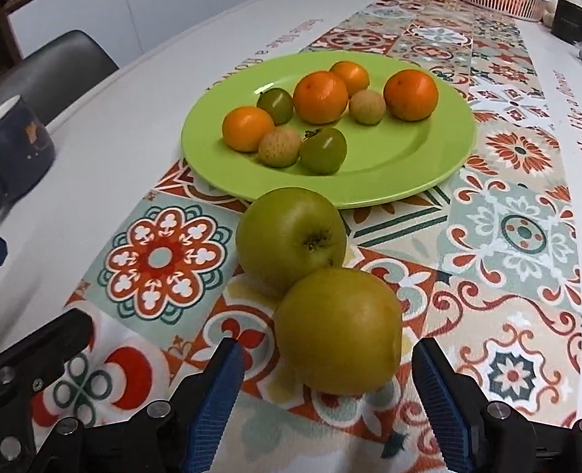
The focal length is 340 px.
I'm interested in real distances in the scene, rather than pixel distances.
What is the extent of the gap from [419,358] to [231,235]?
5.07 inches

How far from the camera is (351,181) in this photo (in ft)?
0.630

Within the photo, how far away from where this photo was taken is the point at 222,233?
198 millimetres

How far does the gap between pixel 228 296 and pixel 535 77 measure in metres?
0.442

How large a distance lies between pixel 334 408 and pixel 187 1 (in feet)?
4.562

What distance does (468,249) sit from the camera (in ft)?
0.559

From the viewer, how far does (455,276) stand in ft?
0.527

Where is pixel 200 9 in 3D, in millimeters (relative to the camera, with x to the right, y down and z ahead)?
(-387, -908, 1093)

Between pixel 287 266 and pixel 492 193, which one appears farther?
pixel 492 193

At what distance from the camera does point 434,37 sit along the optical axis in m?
0.392

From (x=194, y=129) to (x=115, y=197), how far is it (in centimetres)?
8.2

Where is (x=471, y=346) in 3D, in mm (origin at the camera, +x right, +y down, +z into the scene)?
(85, 52, 136)

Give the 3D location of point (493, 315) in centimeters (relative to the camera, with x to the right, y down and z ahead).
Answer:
(10.1, 3.9, 14.4)

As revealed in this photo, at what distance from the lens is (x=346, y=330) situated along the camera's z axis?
10.5cm

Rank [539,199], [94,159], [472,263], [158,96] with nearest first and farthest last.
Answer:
[472,263] < [539,199] < [94,159] < [158,96]

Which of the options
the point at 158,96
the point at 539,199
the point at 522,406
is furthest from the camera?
the point at 158,96

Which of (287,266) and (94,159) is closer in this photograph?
(287,266)

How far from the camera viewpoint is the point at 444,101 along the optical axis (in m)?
0.237

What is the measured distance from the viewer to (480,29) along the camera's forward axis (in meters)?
0.433

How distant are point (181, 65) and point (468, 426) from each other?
0.479 m

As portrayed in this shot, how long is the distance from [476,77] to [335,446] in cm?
37.6

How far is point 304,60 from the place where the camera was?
30.3 centimetres

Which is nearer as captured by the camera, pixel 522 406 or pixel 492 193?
pixel 522 406
